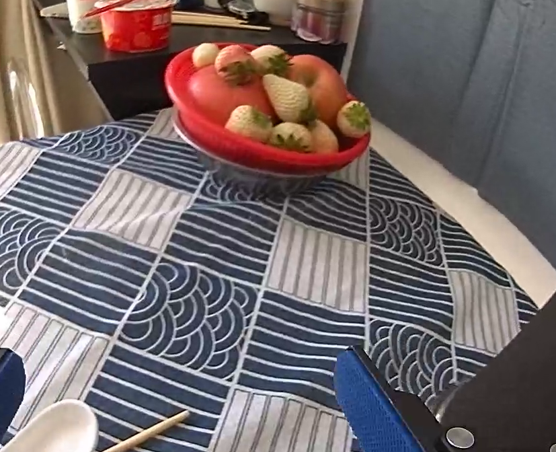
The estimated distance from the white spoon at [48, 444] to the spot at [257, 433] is 107 mm.
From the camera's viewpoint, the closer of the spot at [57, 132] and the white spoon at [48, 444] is the white spoon at [48, 444].
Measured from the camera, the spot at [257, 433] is 199 mm away.
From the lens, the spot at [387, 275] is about 312 mm away.
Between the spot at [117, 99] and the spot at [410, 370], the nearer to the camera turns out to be the spot at [410, 370].
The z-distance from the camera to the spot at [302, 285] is 286 mm.
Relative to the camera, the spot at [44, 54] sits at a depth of 768 mm.
